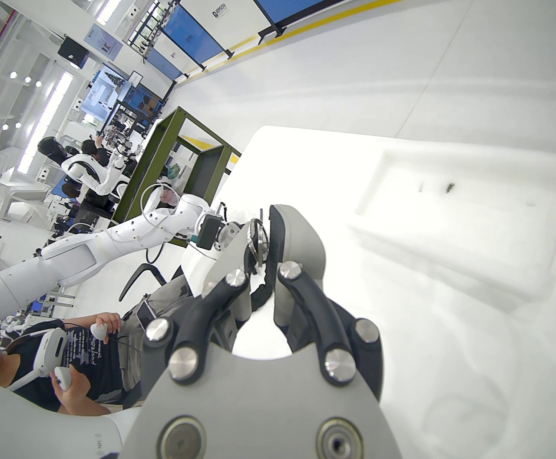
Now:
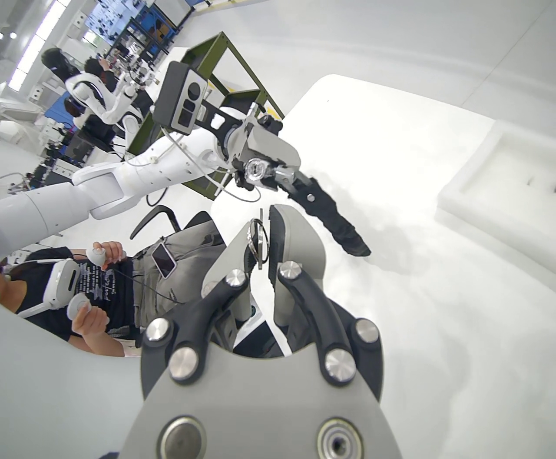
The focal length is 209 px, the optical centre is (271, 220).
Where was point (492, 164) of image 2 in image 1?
[386, 181]
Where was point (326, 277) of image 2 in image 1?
[270, 314]
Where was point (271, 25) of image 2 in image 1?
[239, 85]
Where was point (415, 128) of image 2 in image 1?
[328, 160]
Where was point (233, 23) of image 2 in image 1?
[209, 89]
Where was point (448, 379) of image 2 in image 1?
[380, 407]
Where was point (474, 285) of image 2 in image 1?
[389, 302]
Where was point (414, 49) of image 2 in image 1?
[357, 81]
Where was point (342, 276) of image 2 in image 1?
hidden
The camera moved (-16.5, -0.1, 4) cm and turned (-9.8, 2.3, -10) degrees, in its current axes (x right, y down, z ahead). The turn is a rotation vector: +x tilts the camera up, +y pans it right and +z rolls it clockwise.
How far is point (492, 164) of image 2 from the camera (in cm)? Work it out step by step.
In image 1: (386, 181)
Lens distortion: too large to triangulate
Depth by eye ~ 31.5 cm
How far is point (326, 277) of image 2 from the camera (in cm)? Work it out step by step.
In image 1: (270, 314)
Lens distortion: small
Without the rotation = (270, 314) rotated by (9.8, -2.3, 10) degrees = (250, 272)
Parallax in x = 250 - 326 = -76 px
Pixels from centre = 250 - 271 = -21 px
Depth = (focal length * move right - pixels from centre * move ahead) / parallax = (209 * (-16.5) - (-21) * 4) / (-76) = (-3448.5 - (-84)) / (-76) = -3364.5 / (-76) = 44.3 cm
